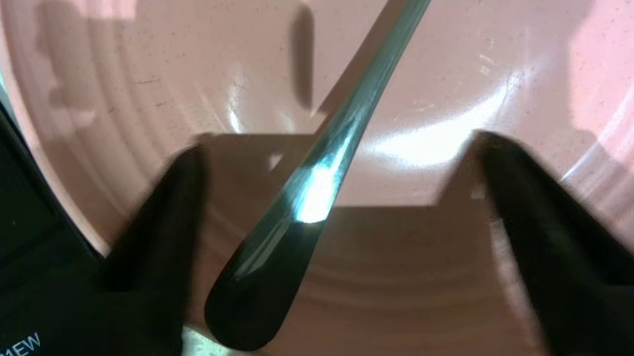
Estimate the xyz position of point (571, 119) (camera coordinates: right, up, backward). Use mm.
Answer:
(69, 16, -123)

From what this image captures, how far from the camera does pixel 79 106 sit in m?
0.112

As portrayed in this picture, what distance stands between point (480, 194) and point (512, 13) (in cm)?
4.9

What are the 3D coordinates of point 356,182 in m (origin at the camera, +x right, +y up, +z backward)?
(0.011, -0.001, -0.126)

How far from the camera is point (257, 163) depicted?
0.403 ft

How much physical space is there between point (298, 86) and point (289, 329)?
6.5 centimetres

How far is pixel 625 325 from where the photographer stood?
0.079 metres

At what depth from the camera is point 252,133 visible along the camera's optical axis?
0.122 metres

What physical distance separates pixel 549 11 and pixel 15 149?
0.152m

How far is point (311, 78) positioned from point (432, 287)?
0.220 ft

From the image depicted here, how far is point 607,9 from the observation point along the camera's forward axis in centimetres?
11.5

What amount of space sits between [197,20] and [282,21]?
23mm

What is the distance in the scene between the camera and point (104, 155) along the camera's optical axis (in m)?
0.114

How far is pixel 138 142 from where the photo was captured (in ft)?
0.385

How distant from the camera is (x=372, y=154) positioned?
0.125 m

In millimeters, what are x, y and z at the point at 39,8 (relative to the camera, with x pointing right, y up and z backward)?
(-69, 42, -106)

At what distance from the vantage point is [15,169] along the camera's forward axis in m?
0.124

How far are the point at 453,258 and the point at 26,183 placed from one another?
0.410 feet
